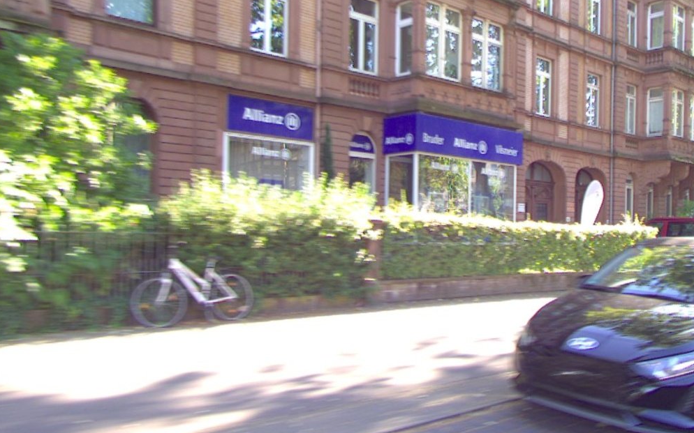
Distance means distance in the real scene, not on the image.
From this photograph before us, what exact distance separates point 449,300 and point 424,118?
7608 millimetres

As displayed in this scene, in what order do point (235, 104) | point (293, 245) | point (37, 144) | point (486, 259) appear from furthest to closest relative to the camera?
point (235, 104)
point (486, 259)
point (293, 245)
point (37, 144)

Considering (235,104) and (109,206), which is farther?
(235,104)

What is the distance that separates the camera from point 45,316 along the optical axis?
8.77 metres

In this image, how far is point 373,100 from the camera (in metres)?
20.0

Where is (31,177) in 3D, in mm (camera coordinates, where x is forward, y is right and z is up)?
(9143, -4012, 471)

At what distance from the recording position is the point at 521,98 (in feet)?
80.5

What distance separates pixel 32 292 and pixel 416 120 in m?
12.5

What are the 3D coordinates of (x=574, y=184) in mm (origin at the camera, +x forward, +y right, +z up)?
(27102, 9081, 1241)

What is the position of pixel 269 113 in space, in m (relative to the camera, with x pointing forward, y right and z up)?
(17.98, -1.96, 2.54)

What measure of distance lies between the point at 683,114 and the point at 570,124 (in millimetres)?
7649

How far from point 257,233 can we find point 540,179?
18.3 metres

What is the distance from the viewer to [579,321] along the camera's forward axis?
16.7 ft

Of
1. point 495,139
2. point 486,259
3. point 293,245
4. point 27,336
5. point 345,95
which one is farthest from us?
point 495,139

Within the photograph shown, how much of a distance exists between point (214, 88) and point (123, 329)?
898cm

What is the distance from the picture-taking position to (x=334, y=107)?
62.6ft

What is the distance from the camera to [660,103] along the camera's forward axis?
30209 mm

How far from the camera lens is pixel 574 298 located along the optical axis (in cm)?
556

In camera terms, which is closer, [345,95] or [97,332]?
[97,332]

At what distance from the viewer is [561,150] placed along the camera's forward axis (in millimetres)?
26585

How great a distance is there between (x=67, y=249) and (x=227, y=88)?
344 inches

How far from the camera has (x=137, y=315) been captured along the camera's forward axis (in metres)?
9.29

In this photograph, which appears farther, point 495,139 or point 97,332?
point 495,139
